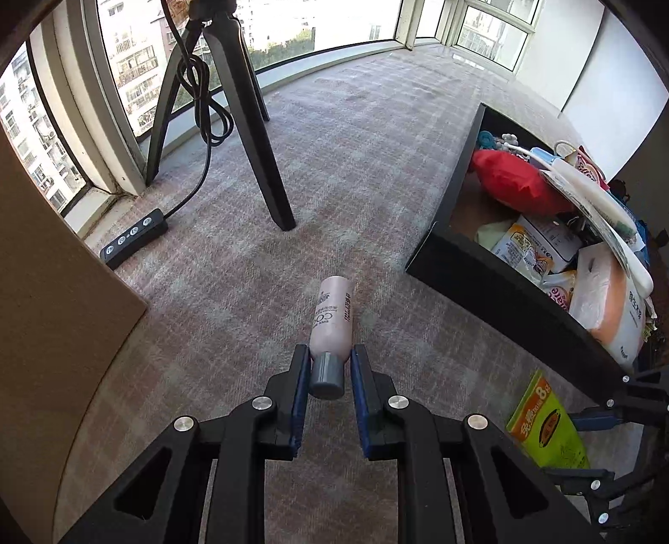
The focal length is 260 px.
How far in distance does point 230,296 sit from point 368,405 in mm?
115

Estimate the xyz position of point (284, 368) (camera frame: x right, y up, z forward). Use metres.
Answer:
(-0.028, -0.054, 0.138)

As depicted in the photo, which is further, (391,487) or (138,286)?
(138,286)

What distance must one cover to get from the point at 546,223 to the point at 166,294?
0.315m

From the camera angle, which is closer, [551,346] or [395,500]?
[395,500]

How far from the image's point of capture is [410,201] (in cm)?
20.9

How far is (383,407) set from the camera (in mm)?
74

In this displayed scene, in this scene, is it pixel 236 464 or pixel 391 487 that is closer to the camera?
pixel 236 464

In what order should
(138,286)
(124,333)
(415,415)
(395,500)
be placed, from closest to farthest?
(415,415) → (395,500) → (124,333) → (138,286)

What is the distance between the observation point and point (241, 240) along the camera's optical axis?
0.176 m

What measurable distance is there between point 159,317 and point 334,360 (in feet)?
0.404

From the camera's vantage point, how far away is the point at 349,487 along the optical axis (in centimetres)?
10.7

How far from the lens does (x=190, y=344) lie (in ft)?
0.452

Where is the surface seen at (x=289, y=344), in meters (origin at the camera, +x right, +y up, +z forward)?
(-0.026, -0.042, 0.145)

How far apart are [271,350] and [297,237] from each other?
80 mm

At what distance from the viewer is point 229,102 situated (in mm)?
127

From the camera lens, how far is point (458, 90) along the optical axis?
1.355ft

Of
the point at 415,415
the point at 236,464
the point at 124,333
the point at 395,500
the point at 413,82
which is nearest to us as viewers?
the point at 236,464

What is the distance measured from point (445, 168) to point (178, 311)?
0.272 metres

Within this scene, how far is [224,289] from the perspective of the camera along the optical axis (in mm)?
157

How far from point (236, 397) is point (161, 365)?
0.179 ft

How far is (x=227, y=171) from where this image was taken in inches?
8.33

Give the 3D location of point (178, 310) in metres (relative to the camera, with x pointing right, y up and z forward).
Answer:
(-0.102, -0.024, 0.147)
